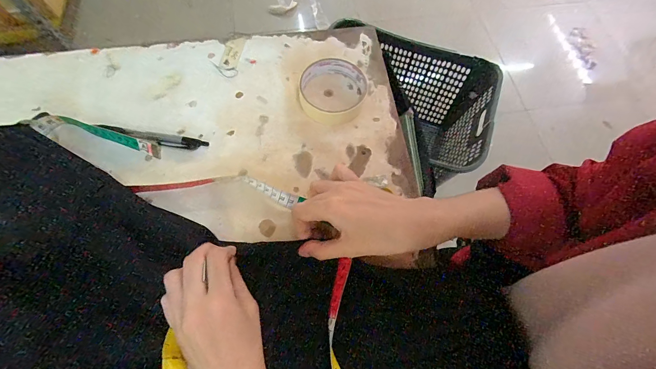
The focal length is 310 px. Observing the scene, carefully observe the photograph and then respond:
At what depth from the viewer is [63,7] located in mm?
1137

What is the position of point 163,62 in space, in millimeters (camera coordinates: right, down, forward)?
(-214, -159, 401)

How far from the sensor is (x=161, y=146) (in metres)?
0.356

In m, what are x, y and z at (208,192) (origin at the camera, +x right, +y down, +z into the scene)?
(-0.129, 0.009, 0.334)

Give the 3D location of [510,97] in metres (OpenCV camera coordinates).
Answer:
(0.734, -0.348, 1.240)

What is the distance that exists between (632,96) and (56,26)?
7.673 ft

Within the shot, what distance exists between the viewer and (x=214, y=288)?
0.810 ft

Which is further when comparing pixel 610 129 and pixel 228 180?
pixel 610 129

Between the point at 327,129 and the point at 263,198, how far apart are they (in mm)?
113

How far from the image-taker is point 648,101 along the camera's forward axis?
1295 millimetres

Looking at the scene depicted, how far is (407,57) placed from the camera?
3.433ft

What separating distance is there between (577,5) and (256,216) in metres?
2.165

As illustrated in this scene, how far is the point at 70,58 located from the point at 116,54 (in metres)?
0.056

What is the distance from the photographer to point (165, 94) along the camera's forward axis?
38.1 cm

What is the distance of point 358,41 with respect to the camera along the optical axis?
0.427 meters

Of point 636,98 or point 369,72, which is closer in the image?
point 369,72

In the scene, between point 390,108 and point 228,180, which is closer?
point 228,180

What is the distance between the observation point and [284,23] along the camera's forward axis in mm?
1442

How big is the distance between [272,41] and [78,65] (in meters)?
0.248

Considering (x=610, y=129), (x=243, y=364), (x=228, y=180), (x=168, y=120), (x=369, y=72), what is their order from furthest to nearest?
(x=610, y=129), (x=369, y=72), (x=168, y=120), (x=228, y=180), (x=243, y=364)

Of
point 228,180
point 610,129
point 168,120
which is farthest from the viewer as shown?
point 610,129

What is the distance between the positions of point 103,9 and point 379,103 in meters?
2.142

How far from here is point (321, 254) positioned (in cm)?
29.3
